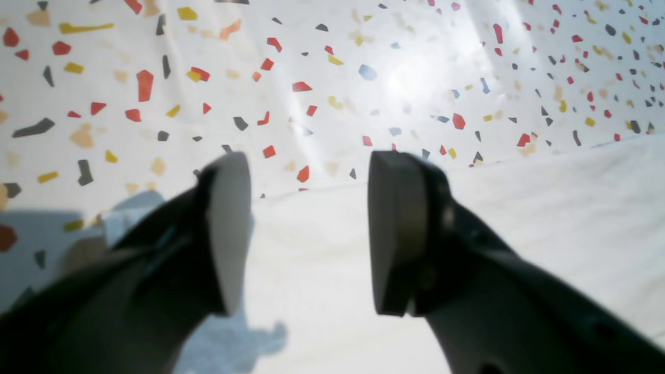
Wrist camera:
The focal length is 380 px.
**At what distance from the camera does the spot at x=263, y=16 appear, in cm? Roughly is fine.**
27

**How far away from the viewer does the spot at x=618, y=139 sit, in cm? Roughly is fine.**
37

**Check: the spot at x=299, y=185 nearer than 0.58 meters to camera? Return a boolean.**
true

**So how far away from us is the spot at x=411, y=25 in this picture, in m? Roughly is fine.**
0.32

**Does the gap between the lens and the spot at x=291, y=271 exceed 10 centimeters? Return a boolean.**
true

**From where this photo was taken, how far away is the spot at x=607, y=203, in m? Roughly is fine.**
0.33

